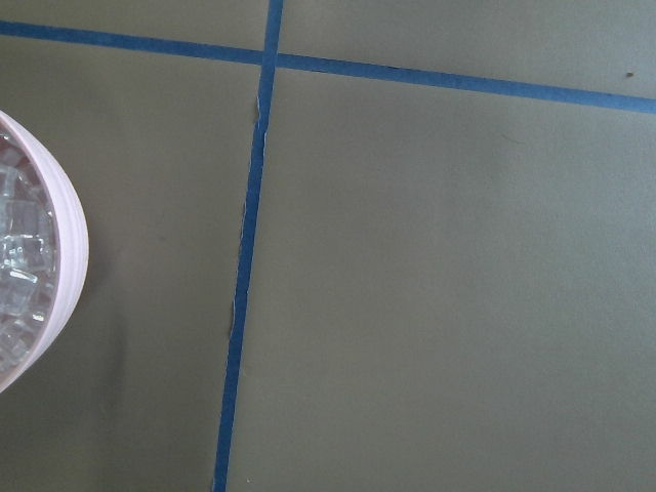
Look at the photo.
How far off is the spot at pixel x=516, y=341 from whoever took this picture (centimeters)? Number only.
35.4
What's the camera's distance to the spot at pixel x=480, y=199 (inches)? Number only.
13.7
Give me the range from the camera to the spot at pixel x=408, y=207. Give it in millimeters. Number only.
349
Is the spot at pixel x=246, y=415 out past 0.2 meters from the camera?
Yes
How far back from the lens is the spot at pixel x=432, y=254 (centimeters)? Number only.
35.1
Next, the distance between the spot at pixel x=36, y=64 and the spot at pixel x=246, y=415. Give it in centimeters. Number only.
30.1
